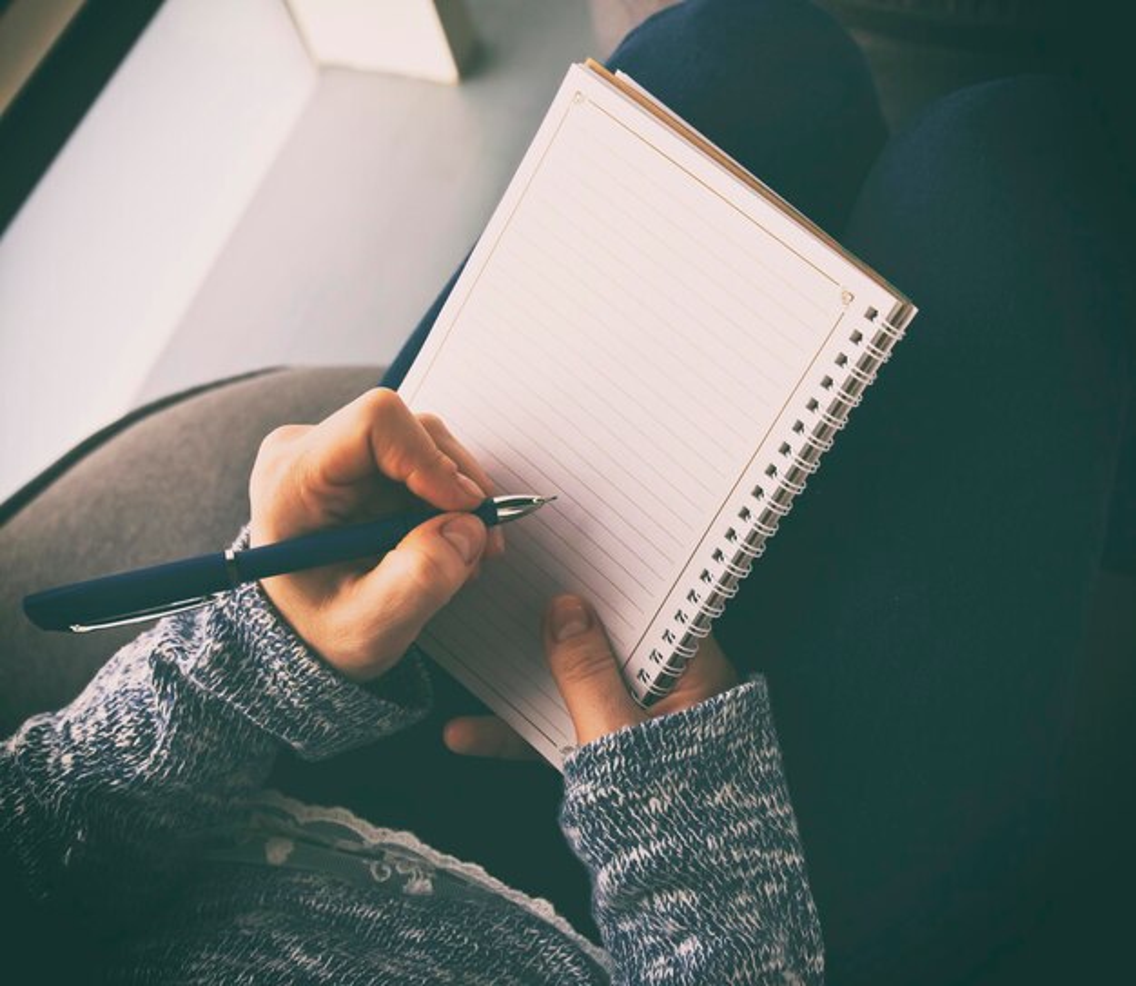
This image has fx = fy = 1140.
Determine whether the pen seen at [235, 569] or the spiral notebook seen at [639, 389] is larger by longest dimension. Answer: The spiral notebook
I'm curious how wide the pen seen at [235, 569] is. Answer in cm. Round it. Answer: 1 cm
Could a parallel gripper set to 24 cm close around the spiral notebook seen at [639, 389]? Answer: Yes
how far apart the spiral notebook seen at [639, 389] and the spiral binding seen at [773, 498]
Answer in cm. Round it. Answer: 5 cm
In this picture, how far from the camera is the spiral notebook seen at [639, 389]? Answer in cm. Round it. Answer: 34 cm
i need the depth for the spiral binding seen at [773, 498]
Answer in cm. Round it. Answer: 32 cm
